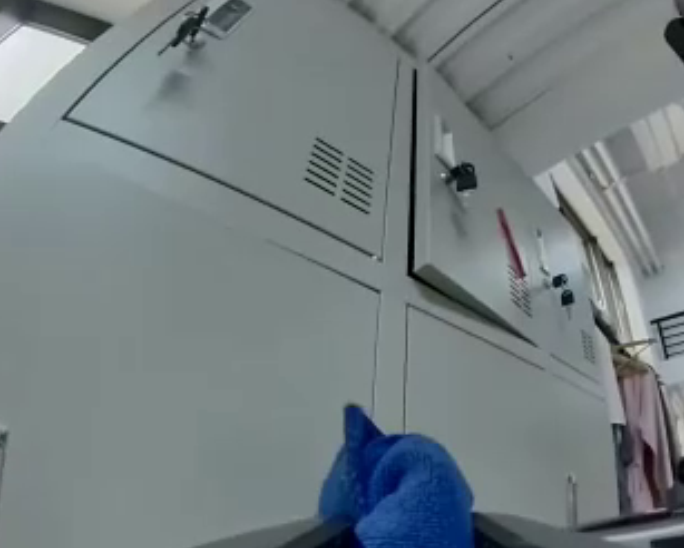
Less than 5 in from the camera: is that where the cloth near x=402, y=533 is? Answer yes or no. Answer: yes
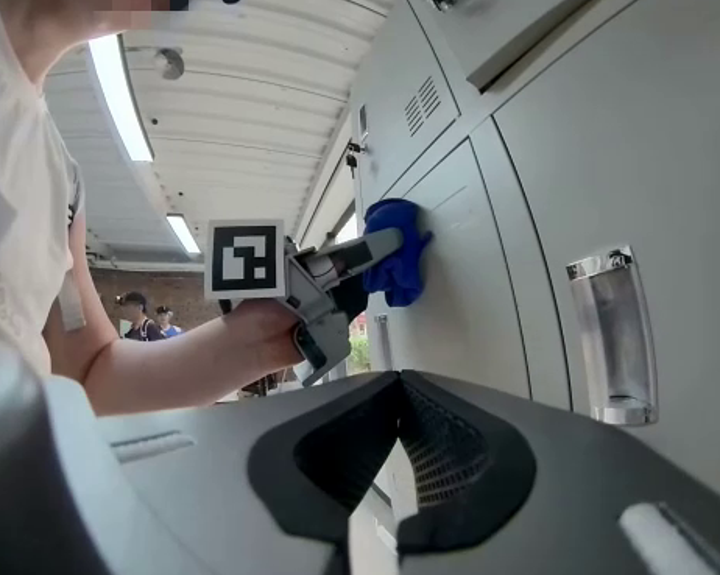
Less than 45 in from the camera: is that where the spot at x=218, y=204 is? Answer yes or no. Answer: no
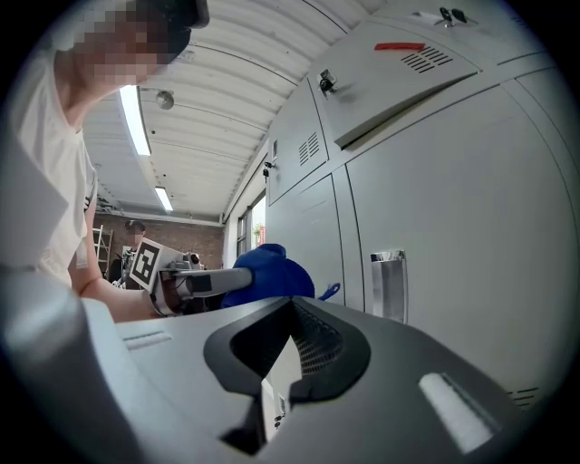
Less than 10 in from the camera: is that where the cloth near x=267, y=271 is? Answer yes or no. Answer: yes
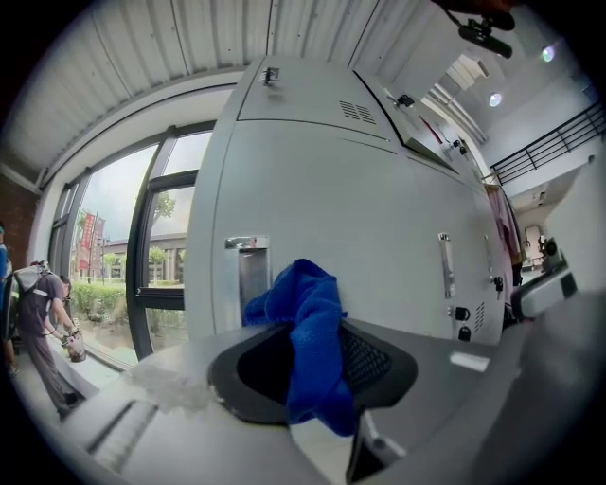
Less than 2 in from the camera: is that where the recessed metal handle near x=249, y=269 is? Answer yes or no. Answer: no
